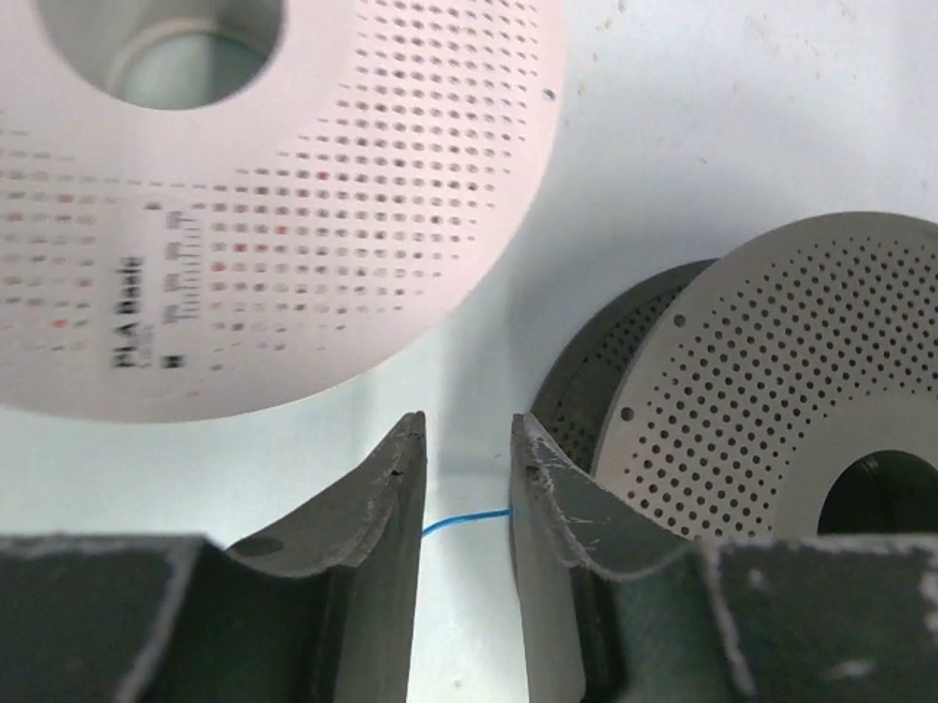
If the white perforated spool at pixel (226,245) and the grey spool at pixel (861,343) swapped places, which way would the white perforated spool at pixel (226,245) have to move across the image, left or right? right
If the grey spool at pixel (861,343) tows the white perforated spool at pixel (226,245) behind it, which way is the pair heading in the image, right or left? right
